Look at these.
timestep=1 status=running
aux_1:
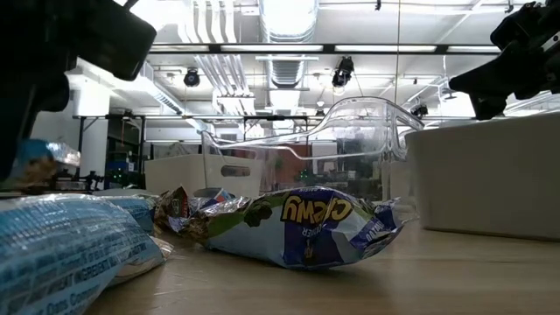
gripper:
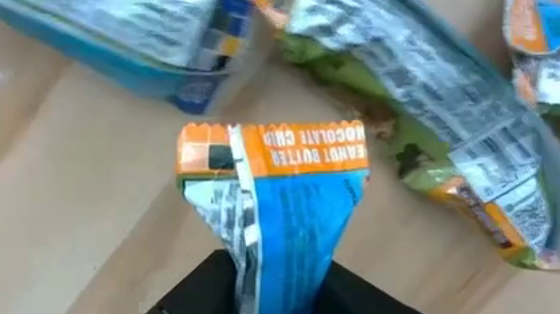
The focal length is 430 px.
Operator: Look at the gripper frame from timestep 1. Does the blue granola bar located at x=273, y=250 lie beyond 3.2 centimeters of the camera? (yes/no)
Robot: yes
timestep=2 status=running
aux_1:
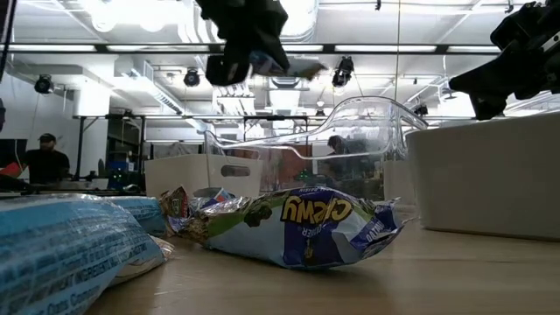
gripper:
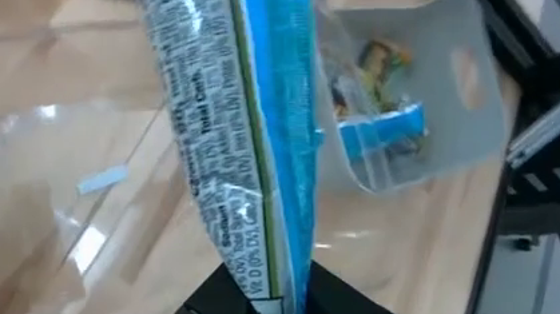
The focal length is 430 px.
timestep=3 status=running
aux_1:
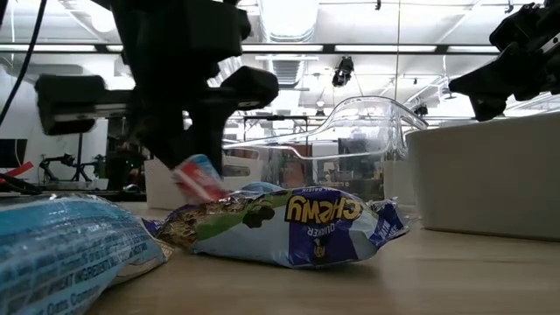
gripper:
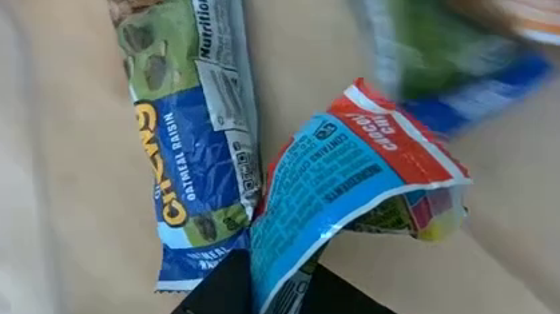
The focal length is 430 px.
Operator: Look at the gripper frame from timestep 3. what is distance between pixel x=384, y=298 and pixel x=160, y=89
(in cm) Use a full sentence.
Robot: The distance of pixel x=384, y=298 from pixel x=160, y=89 is about 8.7 centimeters.
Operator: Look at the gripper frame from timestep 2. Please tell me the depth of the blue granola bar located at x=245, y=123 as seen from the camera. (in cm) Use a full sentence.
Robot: The range from the camera to the blue granola bar located at x=245, y=123 is 7.3 centimeters.
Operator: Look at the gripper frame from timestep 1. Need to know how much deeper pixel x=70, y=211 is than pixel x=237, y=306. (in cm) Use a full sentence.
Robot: From the viewpoint, pixel x=70, y=211 is farther than pixel x=237, y=306 by approximately 4.8 centimeters.
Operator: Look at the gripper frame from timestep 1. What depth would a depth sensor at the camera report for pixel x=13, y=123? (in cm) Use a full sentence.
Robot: Seen from the camera, pixel x=13, y=123 lies at a depth of 12.0 centimeters.
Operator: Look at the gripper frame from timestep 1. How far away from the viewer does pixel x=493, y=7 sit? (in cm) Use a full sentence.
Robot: Pixel x=493, y=7 sits 14.3 centimeters from the camera.
